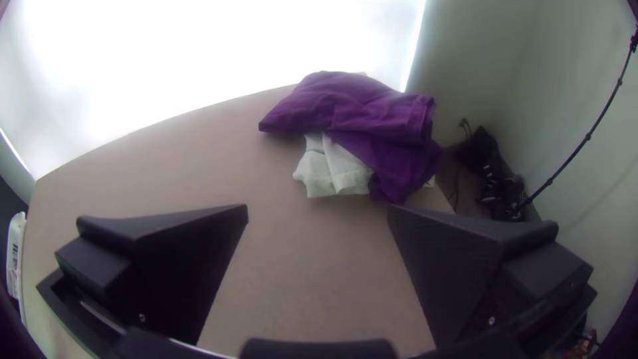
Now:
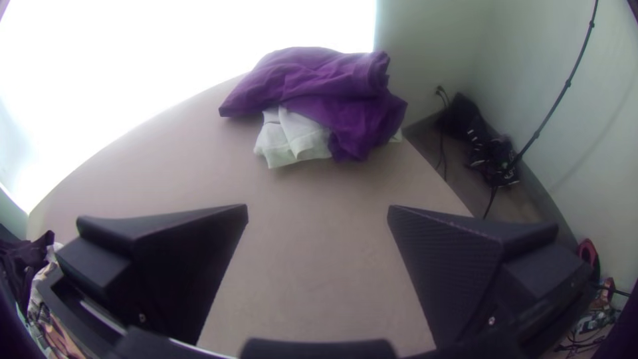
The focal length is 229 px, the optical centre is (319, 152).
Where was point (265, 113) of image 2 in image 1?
[308, 138]
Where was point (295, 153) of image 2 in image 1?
[337, 188]
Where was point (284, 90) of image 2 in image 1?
[333, 121]
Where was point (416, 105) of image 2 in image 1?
[440, 133]
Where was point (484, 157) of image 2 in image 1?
[496, 194]
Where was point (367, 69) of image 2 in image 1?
[421, 121]
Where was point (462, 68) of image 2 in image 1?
[489, 104]
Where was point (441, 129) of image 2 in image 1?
[459, 161]
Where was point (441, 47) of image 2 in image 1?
[473, 81]
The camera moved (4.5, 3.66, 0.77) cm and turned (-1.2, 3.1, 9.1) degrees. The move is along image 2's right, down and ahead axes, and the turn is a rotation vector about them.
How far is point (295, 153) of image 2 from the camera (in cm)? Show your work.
Same point in image 1: (337, 188)
Lens distortion: small
Corrected for the turn = (337, 188) rotated by (1.2, -3.1, -9.1) degrees = (330, 181)
Disparity in x = 330 - 295 = 35 px
Pixels from centre = 330 - 319 = 11 px
Depth = (focal length · move right - pixels from centre · move ahead) / disparity = (229 · 4.5 - 11 · 0.77) / 35 = (1030.5 - 8.47) / 35 = 1022.03 / 35 = 29.2 cm
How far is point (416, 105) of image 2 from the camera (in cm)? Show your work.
Same point in image 1: (440, 133)
Lens distortion: too large to triangulate
Depth ≈ 118.0 cm
